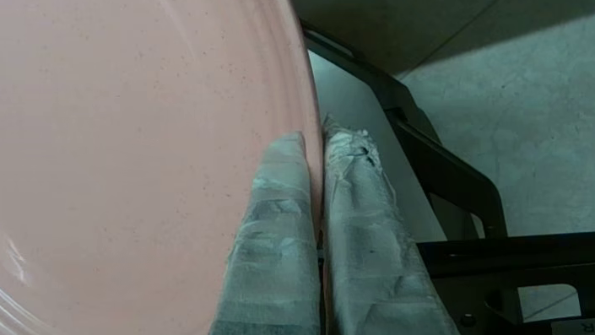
Operator: what is distance of point x=60, y=244 to the camera
Robot: It's roughly 20 cm from the lens.
Operator: Compute the norm of the vector from point x=120, y=72 to point x=403, y=78.
Robot: That's roughly 53 cm.
Operator: Which is nearer in depth, point x=88, y=163 or point x=403, y=78?
Robot: Pretty sure it's point x=88, y=163.
Operator: How much distance separates the camera from point x=213, y=245?
Robot: Somewhere near 17 cm.
Operator: Distance of point x=120, y=72 from camera < 7 cm?
Robot: No.
